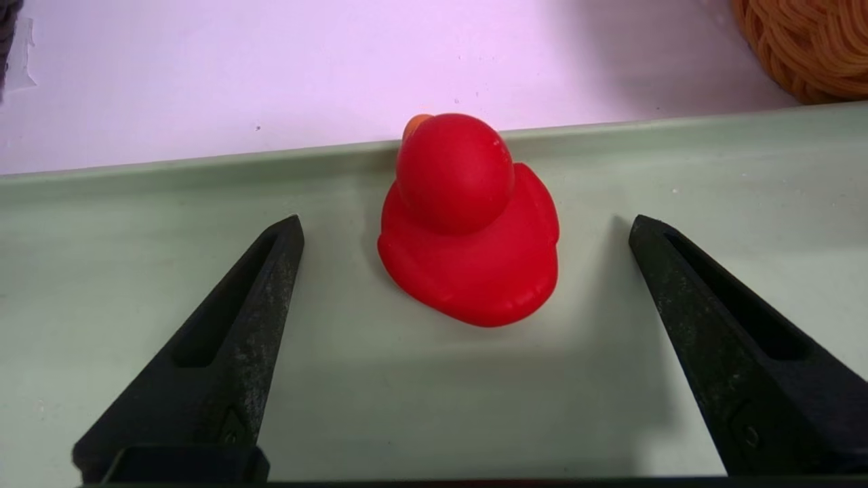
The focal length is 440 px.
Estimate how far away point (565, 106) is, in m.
0.146
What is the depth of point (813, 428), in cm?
6.3
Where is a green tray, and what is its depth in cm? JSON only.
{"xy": [417, 395], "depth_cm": 11.8}
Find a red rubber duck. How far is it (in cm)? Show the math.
Location: (468, 231)
Endpoints: (449, 315), (499, 137)
Size in pixels = √((499 − 449)² + (315 − 137)²) = 185 px
Actual size ≈ 4.5 cm
Depth = focal length × actual size ÷ size in pixels = 440 × 4.5 ÷ 185 = 10.7 cm
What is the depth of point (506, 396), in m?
0.117
